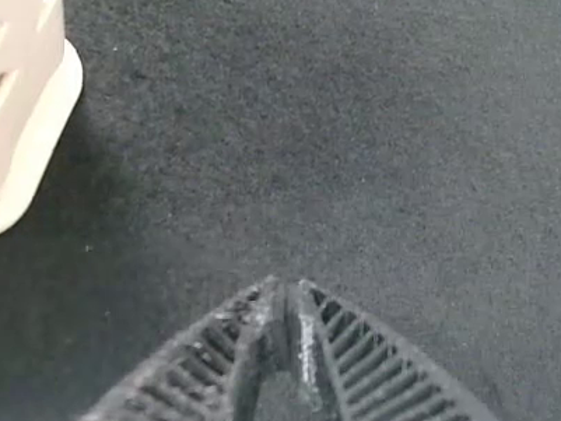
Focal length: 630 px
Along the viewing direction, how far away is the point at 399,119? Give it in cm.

Looks like 22.1 cm.

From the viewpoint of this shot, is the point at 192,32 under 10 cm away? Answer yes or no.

no

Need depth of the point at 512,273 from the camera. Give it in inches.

About 8.0 in.

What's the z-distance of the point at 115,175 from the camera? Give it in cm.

Approximately 19.3 cm.

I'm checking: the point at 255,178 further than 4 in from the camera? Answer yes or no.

yes

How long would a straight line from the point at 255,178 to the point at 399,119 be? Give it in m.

They're about 0.058 m apart.

